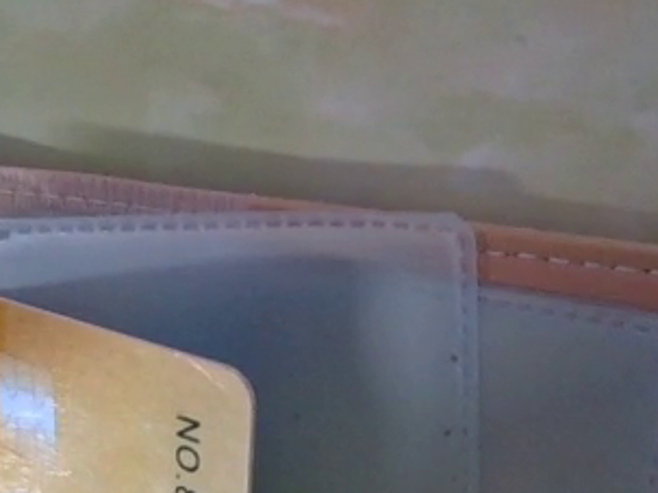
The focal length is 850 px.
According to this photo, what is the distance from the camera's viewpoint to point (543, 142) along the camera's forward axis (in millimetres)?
83

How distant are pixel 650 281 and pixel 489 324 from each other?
0.053 ft

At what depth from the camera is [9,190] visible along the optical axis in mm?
103

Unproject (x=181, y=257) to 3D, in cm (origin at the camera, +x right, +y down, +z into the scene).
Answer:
(-1.6, 0.1, 9.3)

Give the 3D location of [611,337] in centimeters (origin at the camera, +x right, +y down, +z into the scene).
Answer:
(2.8, 0.9, 8.2)

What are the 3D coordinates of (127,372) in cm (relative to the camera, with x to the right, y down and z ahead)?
(-2.0, 1.3, 8.6)

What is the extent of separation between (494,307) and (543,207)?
11 mm

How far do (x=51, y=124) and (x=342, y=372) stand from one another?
0.149 ft

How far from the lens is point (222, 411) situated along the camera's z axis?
0.269 feet

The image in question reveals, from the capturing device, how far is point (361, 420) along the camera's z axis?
0.294 feet

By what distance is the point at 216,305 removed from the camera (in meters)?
0.092

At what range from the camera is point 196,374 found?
8.2cm

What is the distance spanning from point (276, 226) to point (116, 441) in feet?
0.092

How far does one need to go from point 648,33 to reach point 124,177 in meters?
0.058

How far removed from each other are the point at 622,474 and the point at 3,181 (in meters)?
0.078

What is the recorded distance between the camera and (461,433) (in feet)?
0.286

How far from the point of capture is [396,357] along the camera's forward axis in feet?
0.287

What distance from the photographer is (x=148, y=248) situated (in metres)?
0.094
